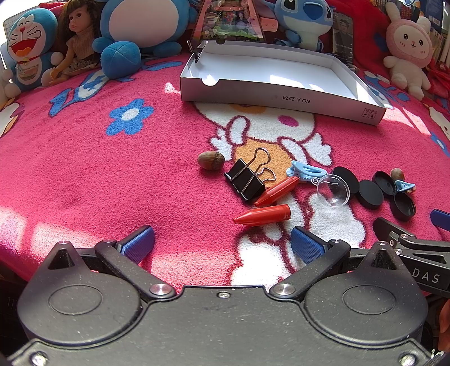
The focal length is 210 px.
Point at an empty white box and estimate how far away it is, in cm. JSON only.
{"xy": [281, 67], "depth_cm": 35.8}
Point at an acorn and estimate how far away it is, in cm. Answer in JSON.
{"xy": [210, 160], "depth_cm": 17.8}
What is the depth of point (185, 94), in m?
0.249
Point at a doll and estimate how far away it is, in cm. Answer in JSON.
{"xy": [76, 38], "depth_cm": 32.7}
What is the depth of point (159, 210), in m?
0.158
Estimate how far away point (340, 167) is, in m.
0.184
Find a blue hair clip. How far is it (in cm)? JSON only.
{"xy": [306, 171], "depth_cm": 17.7}
